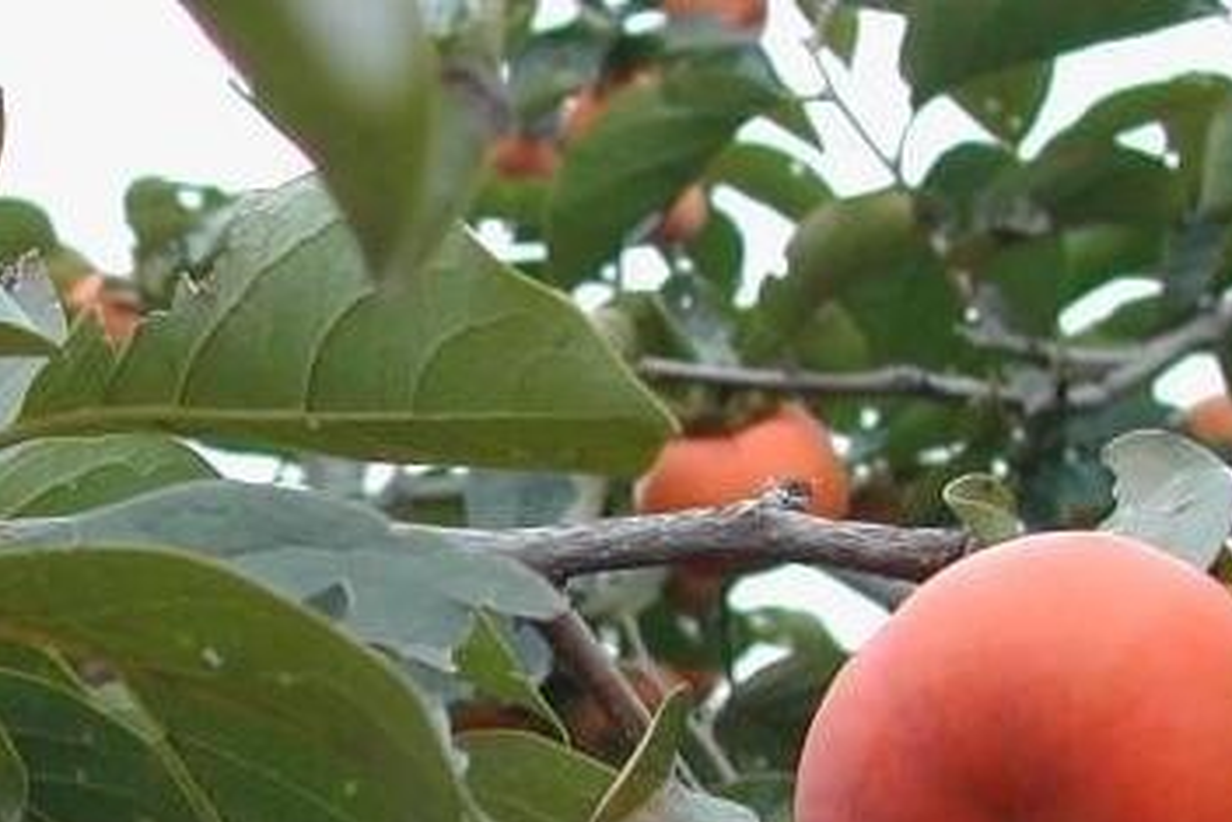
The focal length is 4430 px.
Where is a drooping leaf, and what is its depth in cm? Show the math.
Position in the image: (365, 362)
Edge pixels: (50, 369), (652, 397)
Size in pixels = √((652 − 50)² + (397 − 369)²) = 603 px
Physical size ≈ 8.5 cm
Distance = focal length × physical size / size in pixels = 4430 × 8.5 / 603 = 62.4 cm
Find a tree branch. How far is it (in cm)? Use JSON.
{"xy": [526, 543], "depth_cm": 63.4}
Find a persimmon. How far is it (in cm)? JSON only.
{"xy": [1069, 806], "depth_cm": 59.2}
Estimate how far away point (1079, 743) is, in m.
0.589
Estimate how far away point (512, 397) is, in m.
0.618
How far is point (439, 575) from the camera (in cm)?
56.6
